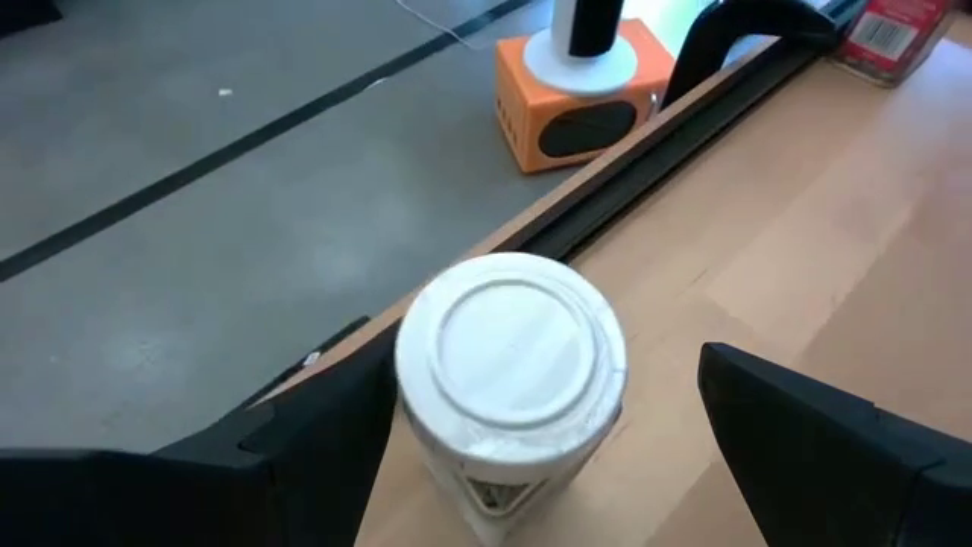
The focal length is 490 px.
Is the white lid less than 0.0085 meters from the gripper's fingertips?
No.
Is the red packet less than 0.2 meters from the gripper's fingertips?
No.
